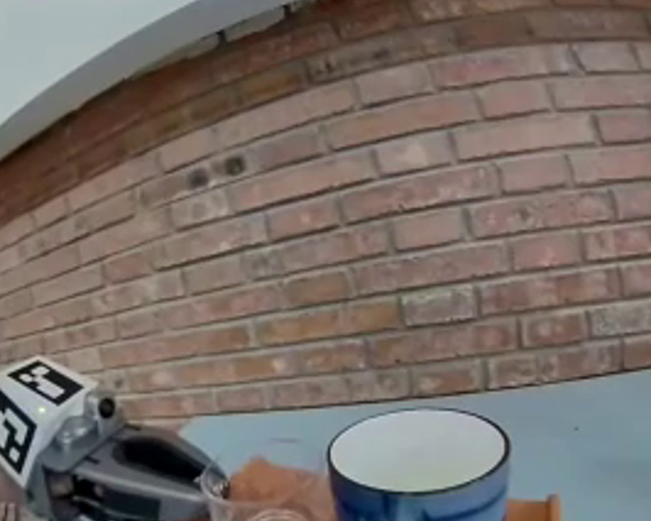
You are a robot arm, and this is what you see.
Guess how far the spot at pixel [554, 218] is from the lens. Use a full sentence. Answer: Seen from the camera, the spot at pixel [554, 218] lies at a depth of 572 millimeters.
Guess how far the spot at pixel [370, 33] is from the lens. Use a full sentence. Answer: Seen from the camera, the spot at pixel [370, 33] lies at a depth of 604 millimeters.
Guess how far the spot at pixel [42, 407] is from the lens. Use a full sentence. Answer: Seen from the camera, the spot at pixel [42, 407] lies at a depth of 189 millimeters.
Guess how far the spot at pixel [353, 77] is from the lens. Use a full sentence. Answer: Seen from the camera, the spot at pixel [353, 77] lies at a depth of 608 millimeters.
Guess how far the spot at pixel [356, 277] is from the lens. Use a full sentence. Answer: Seen from the camera, the spot at pixel [356, 277] lies at a depth of 611 millimeters.
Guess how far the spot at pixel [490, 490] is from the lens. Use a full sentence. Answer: Seen from the camera, the spot at pixel [490, 490] lies at a depth of 120 millimeters.
